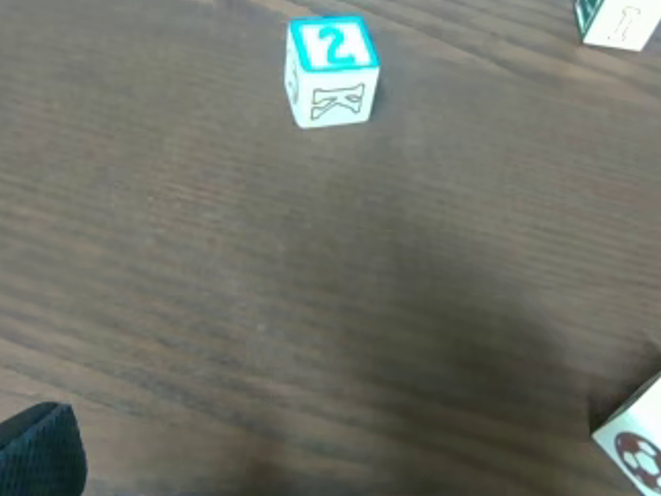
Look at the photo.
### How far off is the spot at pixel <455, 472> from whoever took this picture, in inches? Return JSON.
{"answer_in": 7.8}

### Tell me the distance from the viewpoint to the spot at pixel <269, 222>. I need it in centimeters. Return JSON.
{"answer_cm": 23.8}

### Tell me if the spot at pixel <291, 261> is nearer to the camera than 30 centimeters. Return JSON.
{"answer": true}

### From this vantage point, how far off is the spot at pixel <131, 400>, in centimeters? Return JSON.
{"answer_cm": 20.2}

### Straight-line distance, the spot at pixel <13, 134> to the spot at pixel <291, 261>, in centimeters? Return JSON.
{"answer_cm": 11.3}

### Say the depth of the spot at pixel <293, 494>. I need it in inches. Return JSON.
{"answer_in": 7.6}

